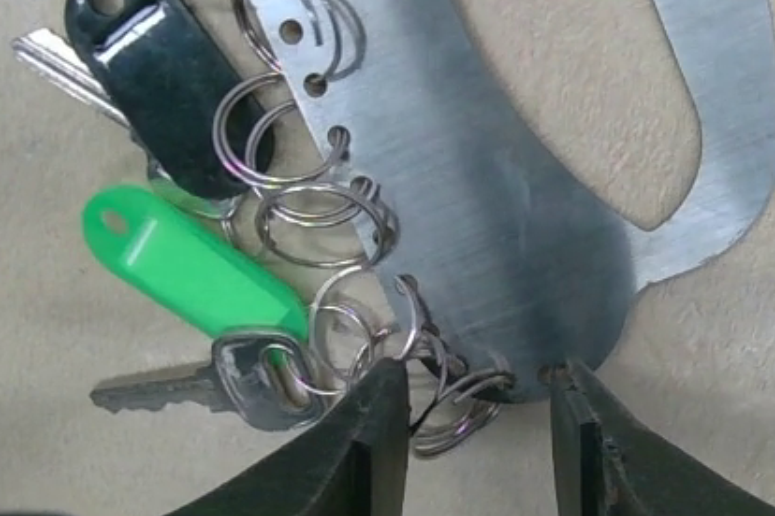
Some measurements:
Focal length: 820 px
> Depth of the green tag from the viewer? [inches]
6.2in.
> How long would the green tag be if I held it up to a ruler? [inches]
1.7in.
